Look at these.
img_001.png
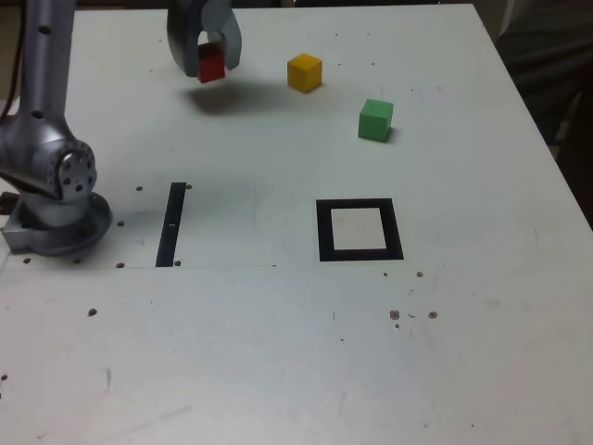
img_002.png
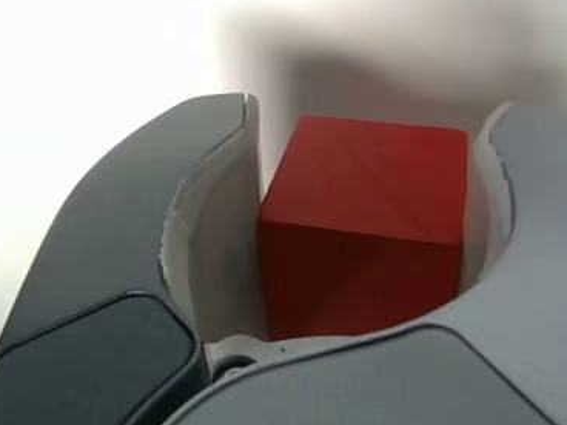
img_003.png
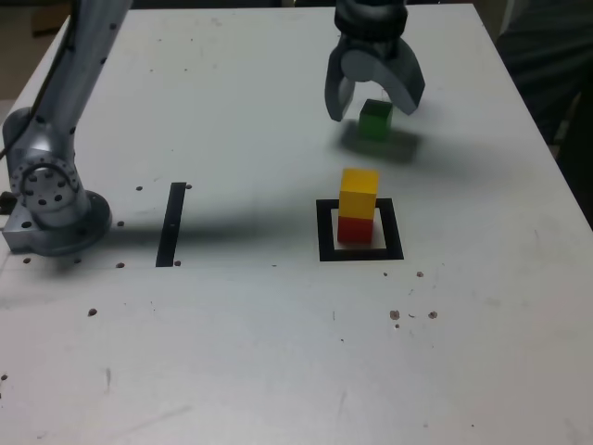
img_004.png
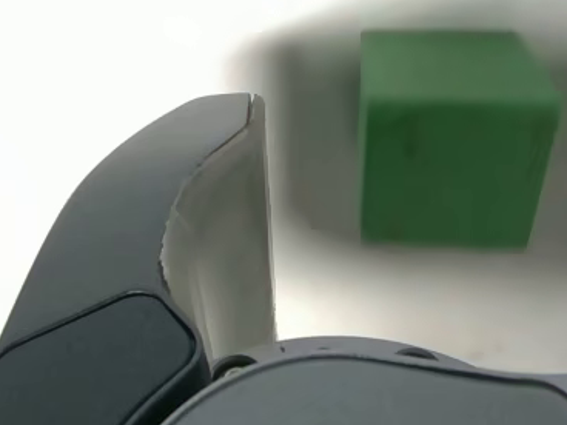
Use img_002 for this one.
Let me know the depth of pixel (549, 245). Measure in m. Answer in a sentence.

Relative to the camera, pixel (549, 245) sits at a depth of 0.071 meters.

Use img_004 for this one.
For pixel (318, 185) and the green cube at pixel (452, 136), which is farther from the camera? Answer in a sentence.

Looking at pixel (318, 185) and the green cube at pixel (452, 136), the one further back is pixel (318, 185).

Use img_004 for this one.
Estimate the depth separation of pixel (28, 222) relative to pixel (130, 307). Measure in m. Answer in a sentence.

The offset in depth of pixel (28, 222) relative to pixel (130, 307) is 0.136 meters.

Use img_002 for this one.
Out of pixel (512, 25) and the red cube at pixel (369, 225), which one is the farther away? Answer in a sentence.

When pixel (512, 25) and the red cube at pixel (369, 225) are compared by camera distance, the farther is pixel (512, 25).

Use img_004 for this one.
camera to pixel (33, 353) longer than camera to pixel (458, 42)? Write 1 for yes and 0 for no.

0

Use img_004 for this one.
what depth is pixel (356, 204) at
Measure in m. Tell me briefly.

The distance from the camera to pixel (356, 204) is 0.192 meters.

